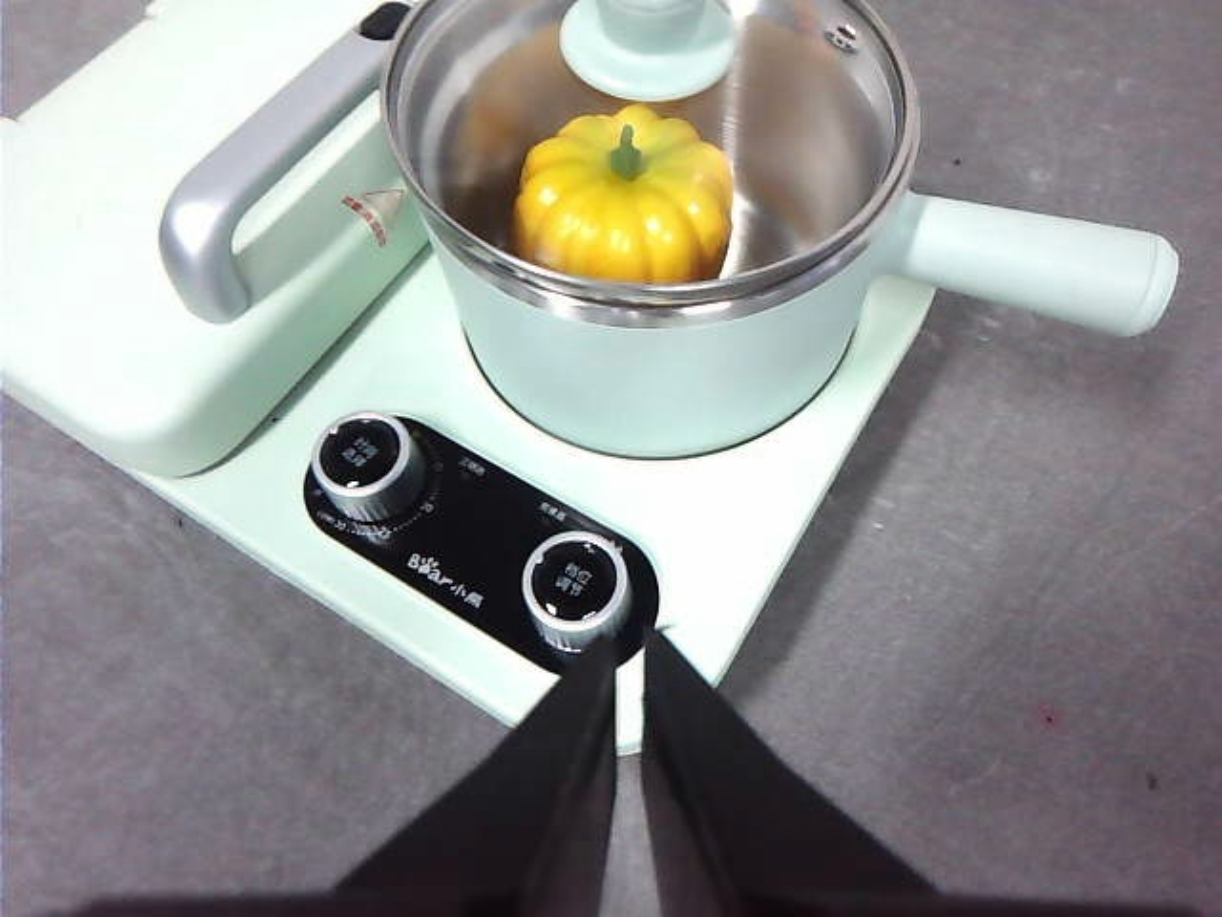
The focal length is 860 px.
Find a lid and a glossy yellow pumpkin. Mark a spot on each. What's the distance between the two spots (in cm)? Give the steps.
Lid: at (808, 113), depth ≈ 28.0 cm
Glossy yellow pumpkin: at (625, 195), depth ≈ 28.8 cm
Offset across the image ≈ 6.4 cm
Depth offset = 28.8 − 28.0 = 0.8 cm
Distance = √(offset across the image² + depth offset²) = √(6.4² + 0.8²) = 6.4 cm
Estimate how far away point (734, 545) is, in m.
0.288
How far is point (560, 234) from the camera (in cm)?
28.9
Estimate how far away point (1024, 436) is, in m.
0.365
